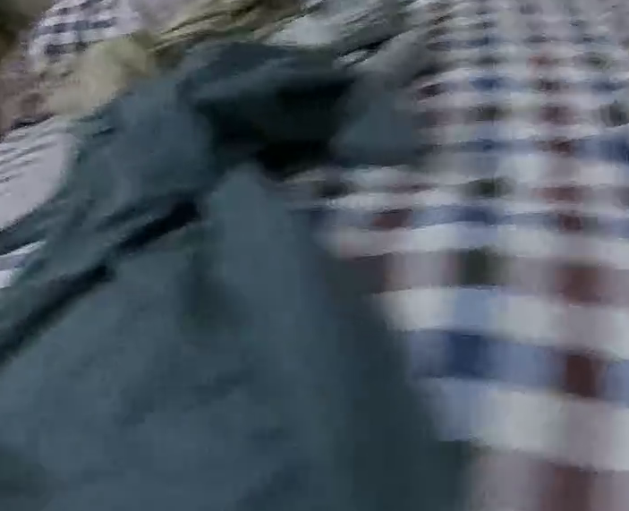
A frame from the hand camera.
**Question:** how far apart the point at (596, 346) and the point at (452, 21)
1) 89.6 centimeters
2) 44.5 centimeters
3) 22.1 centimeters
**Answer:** 2

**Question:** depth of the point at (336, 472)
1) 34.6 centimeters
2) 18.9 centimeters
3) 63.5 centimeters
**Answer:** 2

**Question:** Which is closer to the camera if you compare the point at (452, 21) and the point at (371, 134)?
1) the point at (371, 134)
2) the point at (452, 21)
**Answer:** 1

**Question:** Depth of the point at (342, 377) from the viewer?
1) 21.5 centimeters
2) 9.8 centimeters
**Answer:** 1

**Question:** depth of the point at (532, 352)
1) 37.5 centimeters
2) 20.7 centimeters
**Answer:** 2

